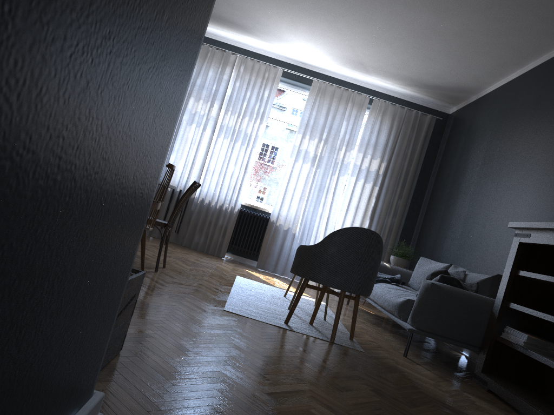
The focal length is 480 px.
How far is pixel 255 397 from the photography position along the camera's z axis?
1822 mm

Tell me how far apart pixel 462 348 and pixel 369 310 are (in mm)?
1392

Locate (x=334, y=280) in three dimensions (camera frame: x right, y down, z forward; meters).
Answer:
(0.39, 0.44, 3.26)

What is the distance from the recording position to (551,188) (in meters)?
3.92

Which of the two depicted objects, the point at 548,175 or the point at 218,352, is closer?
the point at 218,352

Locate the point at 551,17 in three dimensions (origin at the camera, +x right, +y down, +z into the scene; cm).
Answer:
(230, -166, 402)

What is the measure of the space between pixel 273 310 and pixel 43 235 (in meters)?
3.17

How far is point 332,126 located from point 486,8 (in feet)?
9.16

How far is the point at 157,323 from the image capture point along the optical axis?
2.43 m

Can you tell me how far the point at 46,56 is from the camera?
0.55 m

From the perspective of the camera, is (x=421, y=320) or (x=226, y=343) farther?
(x=421, y=320)

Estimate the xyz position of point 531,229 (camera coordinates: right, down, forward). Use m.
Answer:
(1.73, 0.10, 3.26)

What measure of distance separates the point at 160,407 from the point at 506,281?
107 inches

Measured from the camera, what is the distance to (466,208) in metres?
5.44

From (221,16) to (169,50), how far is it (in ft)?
18.3

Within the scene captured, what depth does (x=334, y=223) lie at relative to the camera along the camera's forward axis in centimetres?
670

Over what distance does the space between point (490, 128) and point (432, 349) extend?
268 cm

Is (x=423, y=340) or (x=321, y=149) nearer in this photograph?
(x=423, y=340)

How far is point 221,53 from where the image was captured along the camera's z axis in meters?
6.69

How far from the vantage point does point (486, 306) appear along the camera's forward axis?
3.50m

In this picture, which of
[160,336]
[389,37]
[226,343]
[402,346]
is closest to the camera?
[160,336]

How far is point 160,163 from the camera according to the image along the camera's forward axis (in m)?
1.24

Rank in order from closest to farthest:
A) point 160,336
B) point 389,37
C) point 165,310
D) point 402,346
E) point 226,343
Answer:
point 160,336, point 226,343, point 165,310, point 402,346, point 389,37
